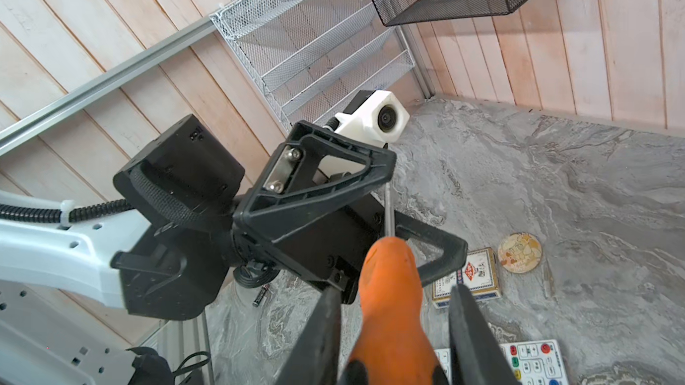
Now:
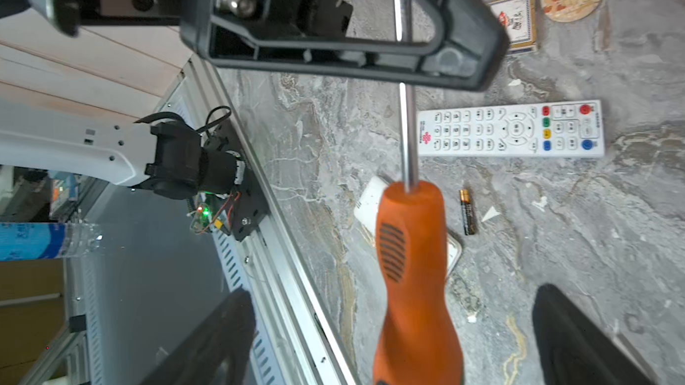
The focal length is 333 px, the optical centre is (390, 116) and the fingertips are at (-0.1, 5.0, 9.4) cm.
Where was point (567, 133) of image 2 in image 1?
[534, 372]
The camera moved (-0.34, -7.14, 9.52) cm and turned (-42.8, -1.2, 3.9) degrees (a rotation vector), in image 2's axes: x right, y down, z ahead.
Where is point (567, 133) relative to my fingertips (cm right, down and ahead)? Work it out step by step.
In image 1: (534, 372)
Lens distortion: small, but non-square pixels can throw off triangulation
Depth ≈ 30.5 cm
Right of the camera ≈ 16.3 cm
Down from the camera ≈ 1.4 cm
From the fingertips = (right, down, depth) − fingertips = (16.3, 1.4, 30.5) − (-0.1, 5.0, 9.4) = (16.4, -3.6, 21.1) cm
If I closed now, would that point be between the fingertips? no
